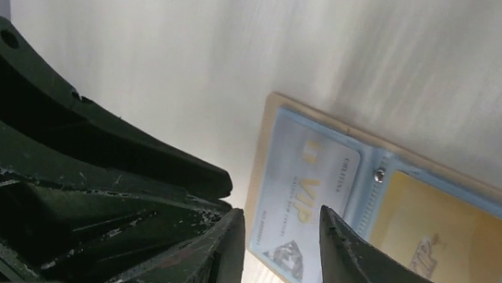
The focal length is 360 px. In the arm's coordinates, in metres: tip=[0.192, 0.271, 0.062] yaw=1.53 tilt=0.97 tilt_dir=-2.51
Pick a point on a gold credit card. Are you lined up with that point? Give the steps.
Gold credit card: at (452, 242)
Where the gripper would land if lowered vertically: (345, 195)
Gap right in the image ≈ 0.054 m
Gap up in the image ≈ -0.012 m
Image right, in the arm's axes = (cos(yaw), sin(yaw)) = (cos(1.53), sin(1.53)) = (0.041, 0.999)
Image up, in the arm's axes = (-sin(yaw), cos(yaw)) = (-0.999, 0.041)
Move = gap right × image right + gap up × image up = 0.054 × (0.041, 0.999) + (-0.012) × (-0.999, 0.041) = (0.014, 0.053) m
Target = tip + move = (0.192, 0.271) + (0.014, 0.053) = (0.206, 0.324) m
Length of the move = √(0.014² + 0.053²) = 0.055 m
Lined up (within 0.02 m)? 0.055 ≥ 0.02, so no
